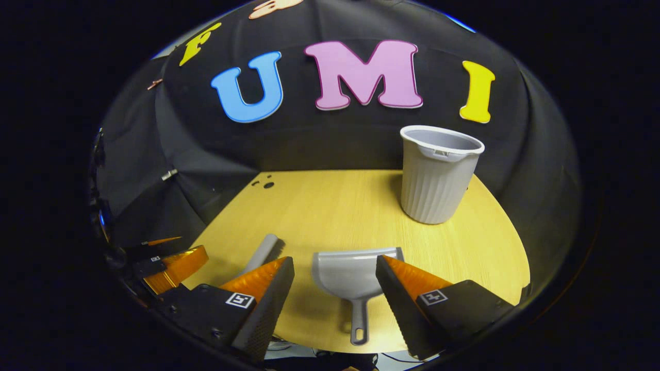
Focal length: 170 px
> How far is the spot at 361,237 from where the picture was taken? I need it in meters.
0.284 m
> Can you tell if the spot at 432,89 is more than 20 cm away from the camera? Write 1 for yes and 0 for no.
1
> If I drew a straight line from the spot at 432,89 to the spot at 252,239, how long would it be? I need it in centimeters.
56.2 cm
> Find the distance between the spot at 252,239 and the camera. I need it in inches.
11.9 in
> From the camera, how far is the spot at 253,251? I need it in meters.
0.273 m
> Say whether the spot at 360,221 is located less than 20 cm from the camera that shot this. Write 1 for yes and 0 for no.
0
